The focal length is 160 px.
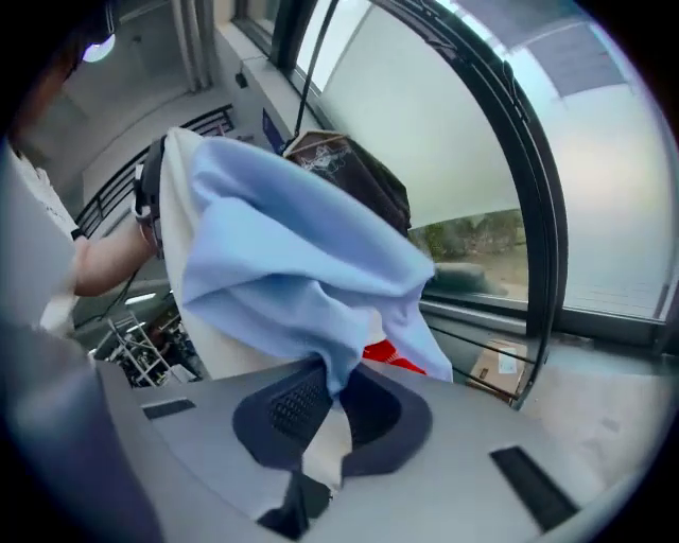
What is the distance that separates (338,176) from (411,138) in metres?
0.446

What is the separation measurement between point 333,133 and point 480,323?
4.674ft

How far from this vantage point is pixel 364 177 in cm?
76.2

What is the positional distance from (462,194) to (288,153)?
0.875 m

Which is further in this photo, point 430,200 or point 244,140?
point 244,140

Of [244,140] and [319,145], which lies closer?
[319,145]

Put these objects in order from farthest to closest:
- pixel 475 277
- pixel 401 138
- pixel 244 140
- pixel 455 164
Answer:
pixel 244 140
pixel 475 277
pixel 401 138
pixel 455 164

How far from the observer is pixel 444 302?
3.363 ft

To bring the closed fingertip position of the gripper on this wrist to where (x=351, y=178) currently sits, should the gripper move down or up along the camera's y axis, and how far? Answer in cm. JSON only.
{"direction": "up", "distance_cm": 57.6}

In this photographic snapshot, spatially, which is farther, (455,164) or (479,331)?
(479,331)

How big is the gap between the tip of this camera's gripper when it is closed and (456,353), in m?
0.982

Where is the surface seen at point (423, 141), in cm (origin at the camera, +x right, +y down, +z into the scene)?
(42.5, -67.6, 60.4)

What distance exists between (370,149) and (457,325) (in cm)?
129.2

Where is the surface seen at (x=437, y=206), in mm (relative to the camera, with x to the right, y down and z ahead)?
(554, -393, 773)

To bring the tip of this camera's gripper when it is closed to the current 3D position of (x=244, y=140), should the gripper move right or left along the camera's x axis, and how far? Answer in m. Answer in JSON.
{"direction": "left", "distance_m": 1.261}

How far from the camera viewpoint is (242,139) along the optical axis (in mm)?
1544

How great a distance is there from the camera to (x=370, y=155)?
0.779 meters

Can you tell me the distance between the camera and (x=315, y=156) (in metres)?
0.694

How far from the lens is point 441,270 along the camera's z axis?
1.039 m

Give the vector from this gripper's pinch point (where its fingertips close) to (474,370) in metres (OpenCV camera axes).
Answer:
(0.584, 0.350, 0.390)

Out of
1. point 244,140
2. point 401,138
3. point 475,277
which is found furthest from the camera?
point 244,140

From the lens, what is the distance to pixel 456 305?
0.925m

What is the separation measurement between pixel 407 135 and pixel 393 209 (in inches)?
16.87

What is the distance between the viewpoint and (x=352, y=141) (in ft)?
2.523

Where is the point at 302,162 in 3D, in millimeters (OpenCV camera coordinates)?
(-174, -545, 663)

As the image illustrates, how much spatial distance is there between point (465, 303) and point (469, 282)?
0.462 feet

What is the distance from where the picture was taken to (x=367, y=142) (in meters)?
0.866
